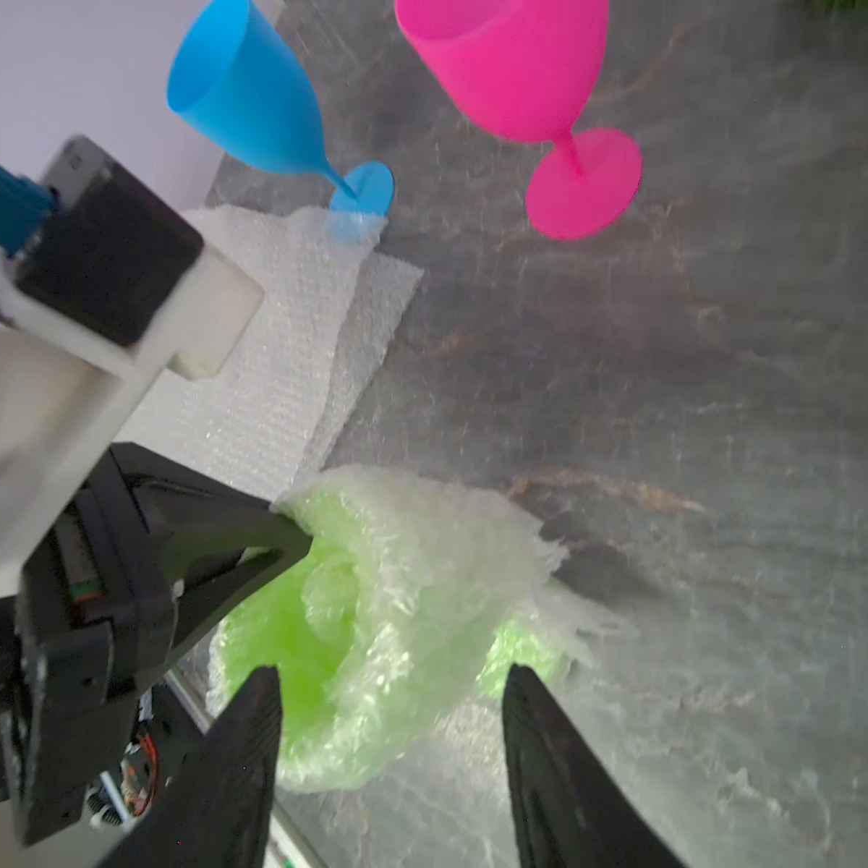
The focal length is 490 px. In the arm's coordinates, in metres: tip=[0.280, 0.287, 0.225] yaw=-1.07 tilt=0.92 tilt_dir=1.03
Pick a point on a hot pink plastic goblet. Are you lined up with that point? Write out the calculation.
Hot pink plastic goblet: pixel (516, 56)
Spot straight below the gripper: (604, 625)
Error right in the image ≈ 0.016 m (as if seen from straight overhead; perspective puts the point's pixel left of the landing spot)
Error up in the image ≈ 0.214 m
Image right, in the arm's axes = (cos(yaw), sin(yaw)) = (cos(-1.07), sin(-1.07)) = (0.480, -0.877)
Image up, in the arm's axes = (-sin(yaw), cos(yaw)) = (0.877, 0.480)
Move = error right × image right + error up × image up = 0.016 × (0.480, -0.877) + 0.214 × (0.877, 0.480) = (0.195, 0.089) m
Target = tip + move = (0.280, 0.287) + (0.195, 0.089) = (0.475, 0.376) m
Distance to move = √(0.195² + 0.089²) = 0.214 m
Lined up (within 0.02 m)? 0.214 ≥ 0.02, so no
